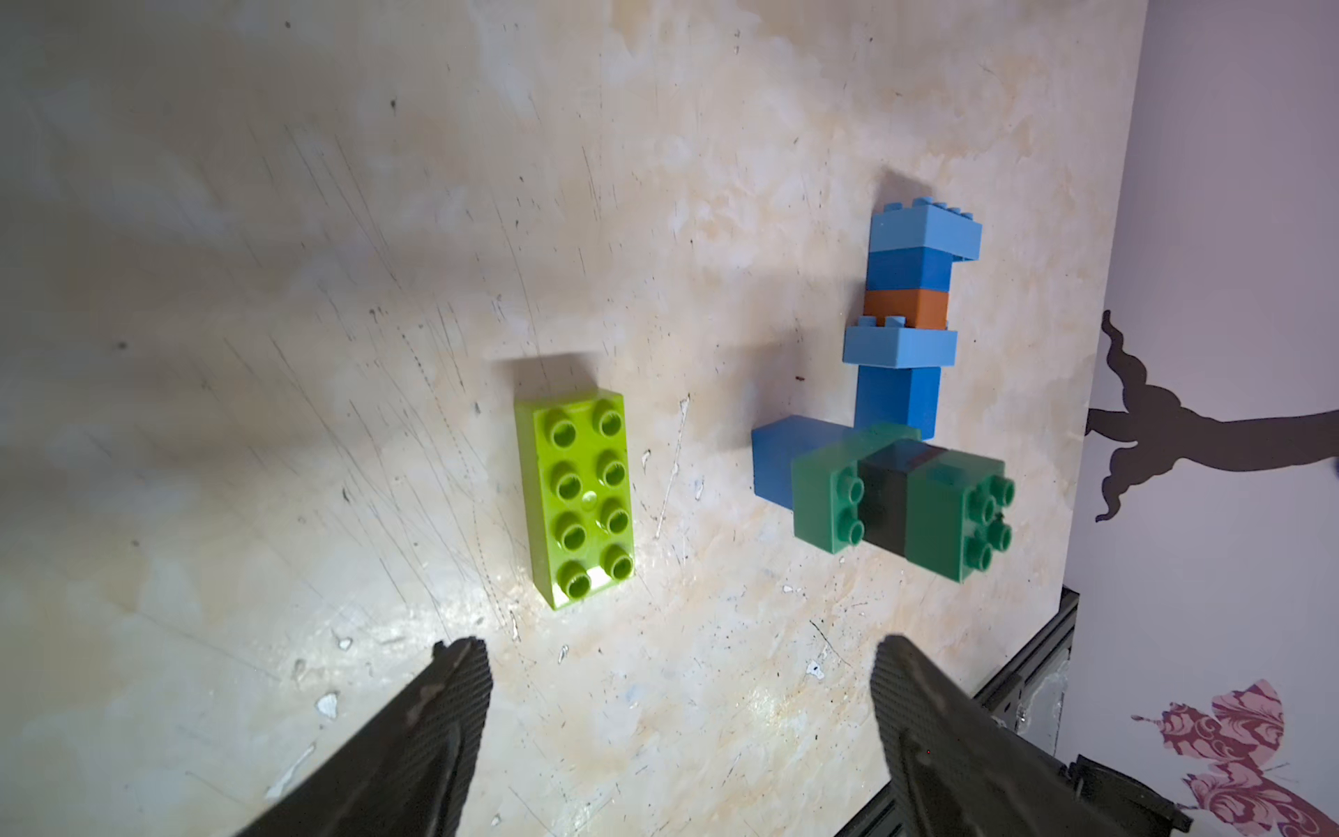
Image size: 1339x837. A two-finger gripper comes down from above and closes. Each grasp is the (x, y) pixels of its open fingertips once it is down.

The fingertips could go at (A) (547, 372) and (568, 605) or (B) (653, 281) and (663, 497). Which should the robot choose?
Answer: A

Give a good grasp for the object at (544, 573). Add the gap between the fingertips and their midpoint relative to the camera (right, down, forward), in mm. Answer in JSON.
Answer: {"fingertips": [[494, 513], [637, 471]], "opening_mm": 54, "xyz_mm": [-36, 29, 165]}

